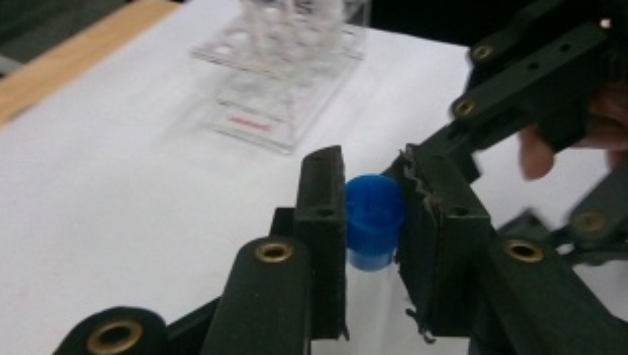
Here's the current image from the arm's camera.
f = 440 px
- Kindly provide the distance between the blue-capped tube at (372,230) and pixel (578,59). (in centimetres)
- 9.2 centimetres
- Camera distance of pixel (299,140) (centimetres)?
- 35.3 centimetres
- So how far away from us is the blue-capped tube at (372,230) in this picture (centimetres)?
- 9.1 centimetres
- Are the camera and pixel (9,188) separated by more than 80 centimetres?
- no
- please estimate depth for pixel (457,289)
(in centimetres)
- 8.0 centimetres
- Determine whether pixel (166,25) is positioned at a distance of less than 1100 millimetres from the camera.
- yes
